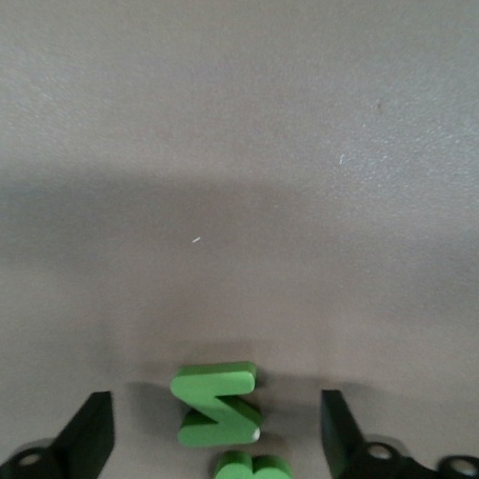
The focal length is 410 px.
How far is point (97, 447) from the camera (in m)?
0.13
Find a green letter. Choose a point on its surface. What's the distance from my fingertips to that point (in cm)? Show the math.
Where the fingertips would meet: pixel (216, 402), depth ~ 16.4 cm
Green letter: pixel (223, 420), depth ~ 15.5 cm
Forward = object depth - fingertip depth = 15.5 - 16.4 = -0.9 cm
Right of the fingertips ~ 0.3 cm
Down from the fingertips ~ 0.4 cm
Distance = sqrt(forward**2 + right**2 + down**2) = sqrt((-0.9)**2 + 0.3**2 + 0.4**2) = 1.0 cm
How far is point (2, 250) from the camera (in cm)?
15.6
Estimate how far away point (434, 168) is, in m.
0.14
